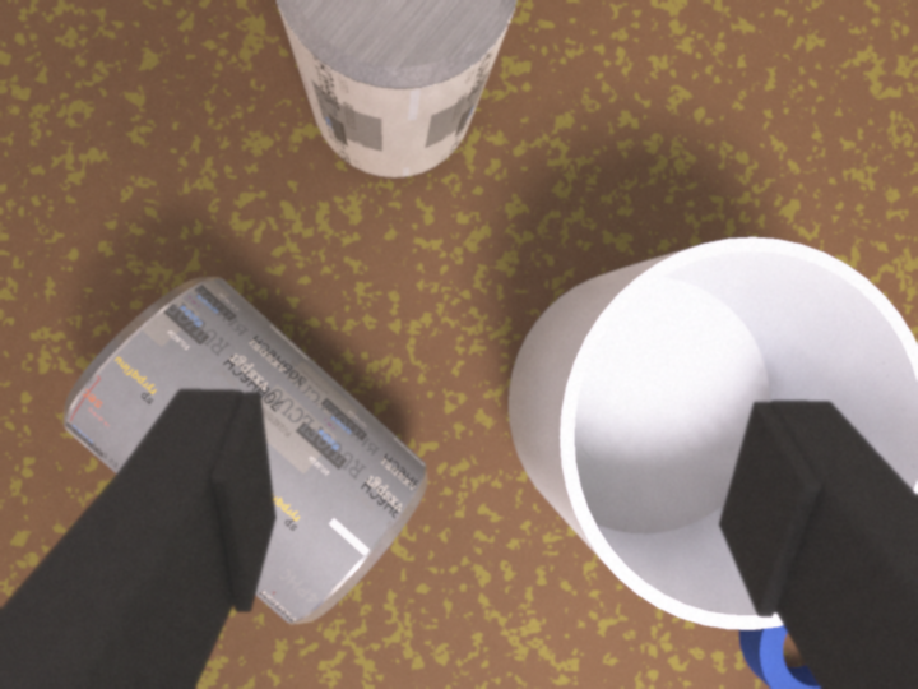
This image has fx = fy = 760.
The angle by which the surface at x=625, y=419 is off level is 0 degrees.
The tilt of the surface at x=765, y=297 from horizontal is 90 degrees.
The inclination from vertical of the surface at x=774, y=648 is 90 degrees.
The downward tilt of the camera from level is 84 degrees.
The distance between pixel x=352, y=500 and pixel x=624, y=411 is 0.129 m.
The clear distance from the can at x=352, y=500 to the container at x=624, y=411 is 0.038 m.
